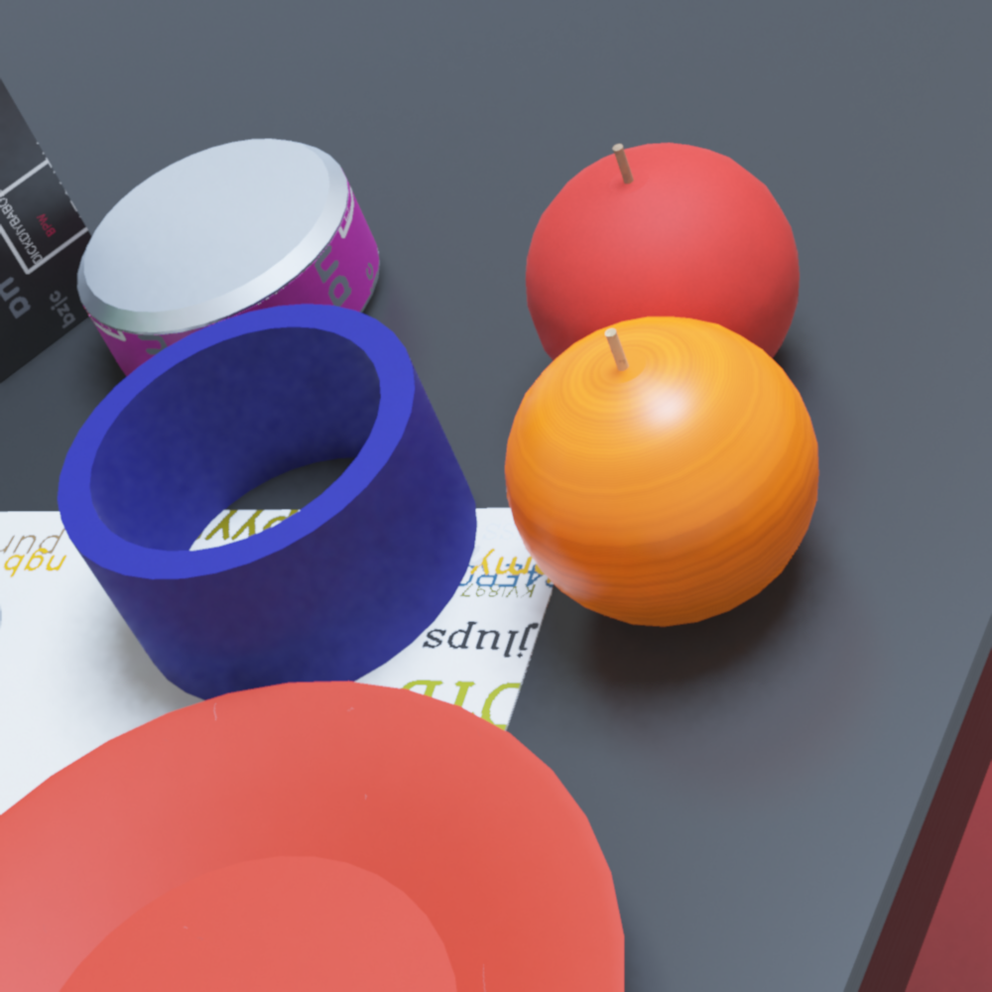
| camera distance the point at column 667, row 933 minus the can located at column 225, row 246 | -6.4 inches |
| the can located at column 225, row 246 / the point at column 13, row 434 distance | 3.6 inches |
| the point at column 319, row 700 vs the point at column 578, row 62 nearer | the point at column 319, row 700 |
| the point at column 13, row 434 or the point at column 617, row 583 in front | the point at column 617, row 583 |
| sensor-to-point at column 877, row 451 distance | 19.0 inches |
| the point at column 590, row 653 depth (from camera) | 18.3 inches |
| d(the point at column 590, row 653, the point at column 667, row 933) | 3.2 inches |
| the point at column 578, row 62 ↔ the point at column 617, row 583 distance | 10.4 inches |
